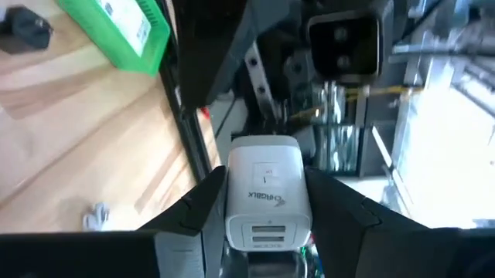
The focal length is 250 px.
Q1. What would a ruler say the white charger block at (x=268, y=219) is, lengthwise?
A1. Approximately 44 millimetres.

